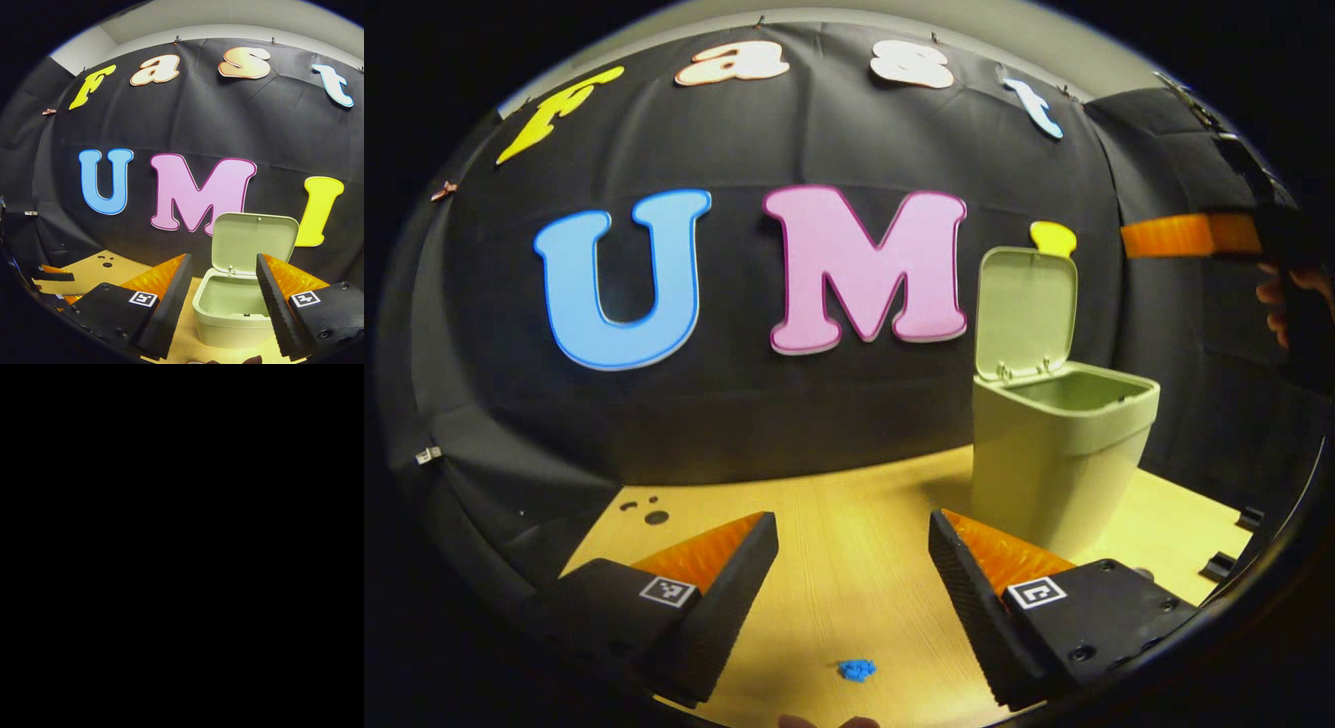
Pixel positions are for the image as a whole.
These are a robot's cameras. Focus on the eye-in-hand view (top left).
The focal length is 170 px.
> Determine whether the point at (121, 109) is positioned farther from the camera than the open bin near (229, 308). True or false?
True
> I want to know how far the open bin near (229, 308) is from the point at (292, 192). Report lengths in mm.
485
> By how much does the camera's distance to the point at (145, 270) exceed its distance to the point at (233, 235)? Report lengths in mm.
361
> What's the camera's distance to the point at (148, 195)? Report lengths in mm.
586
